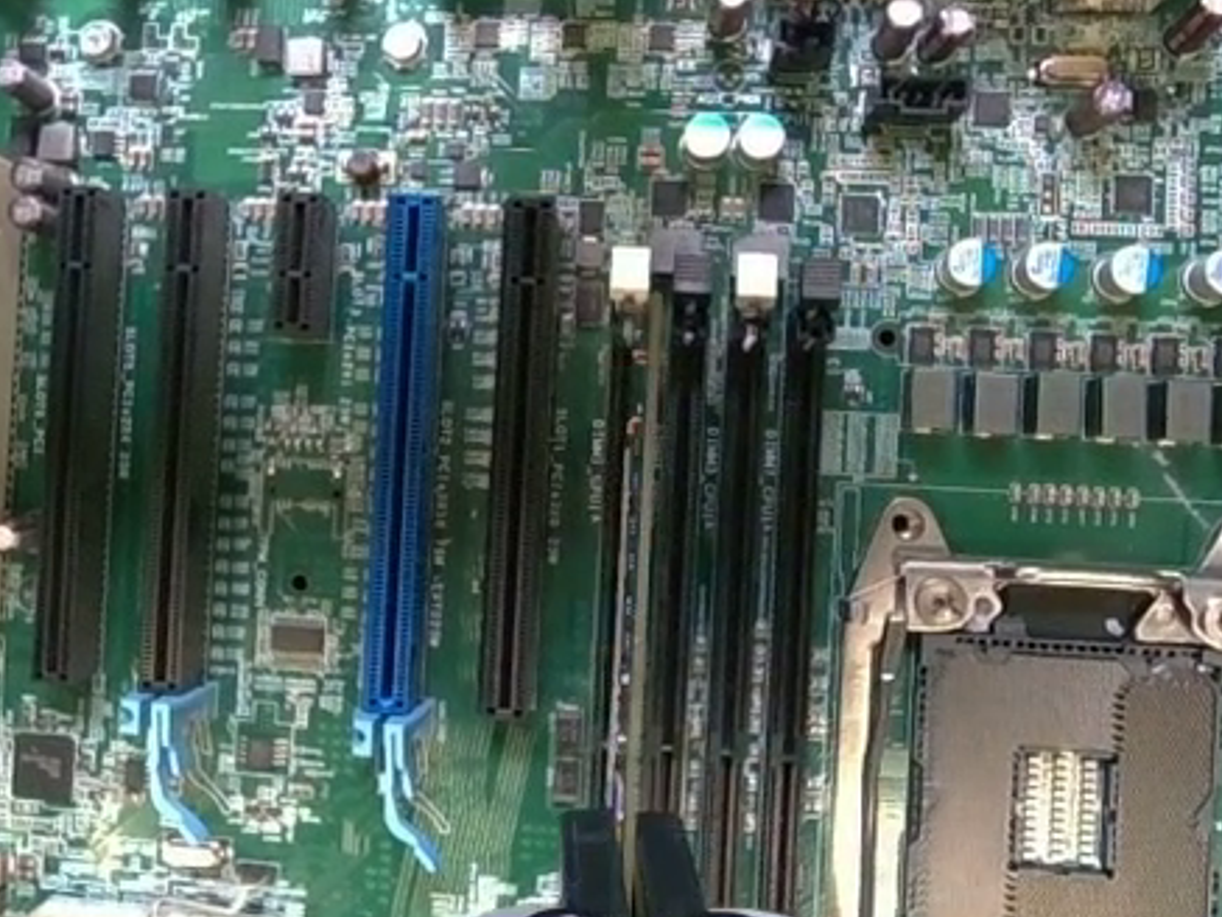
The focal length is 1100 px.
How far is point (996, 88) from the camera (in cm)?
19.2
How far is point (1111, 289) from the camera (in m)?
0.185
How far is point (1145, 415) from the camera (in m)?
0.183
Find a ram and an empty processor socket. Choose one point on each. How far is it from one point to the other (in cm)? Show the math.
Ram: at (630, 585), depth ≈ 19.4 cm
Empty processor socket: at (1072, 798), depth ≈ 18.7 cm
Difference across the image ≈ 8.3 cm
Depth difference = 19.4 - 18.7 = 0.7 cm
Distance = sqrt(difference across the image^2 + depth difference^2) = sqrt(8.3^2 + 0.7^2) = 8.3 cm
